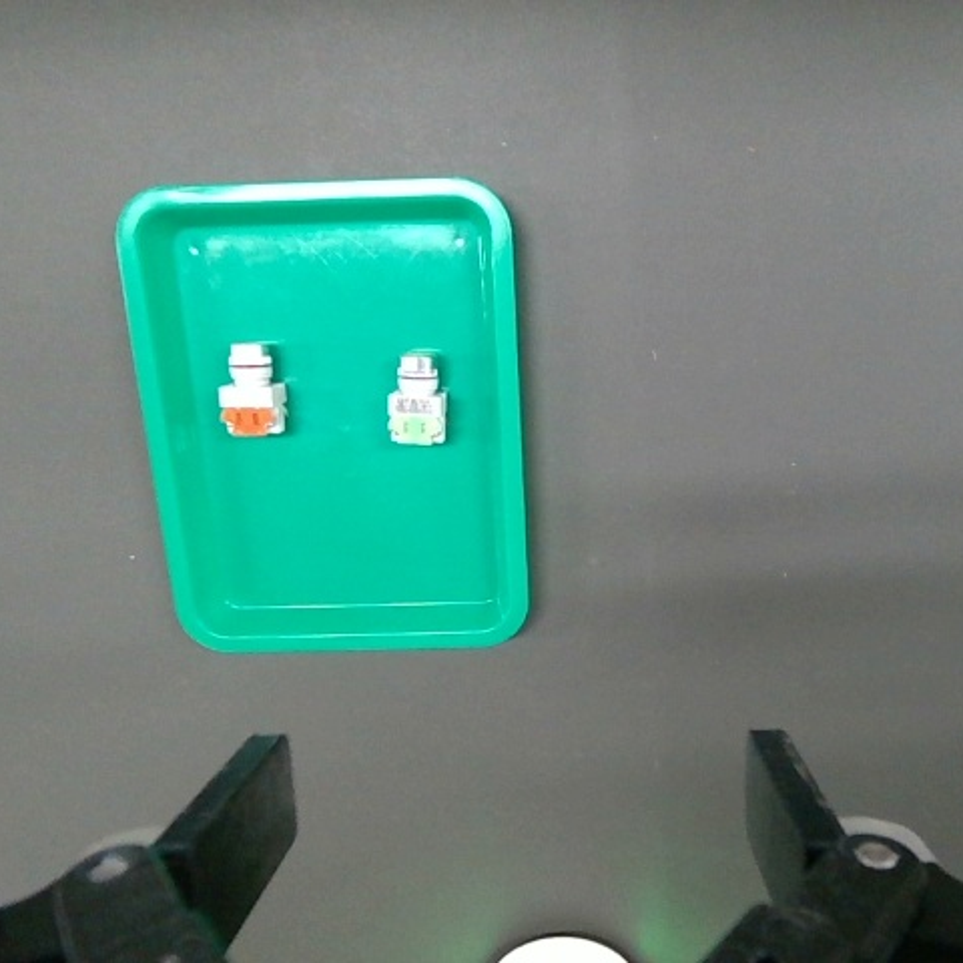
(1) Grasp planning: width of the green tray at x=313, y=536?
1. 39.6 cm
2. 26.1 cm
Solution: 2
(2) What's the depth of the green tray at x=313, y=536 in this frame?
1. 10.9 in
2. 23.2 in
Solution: 2
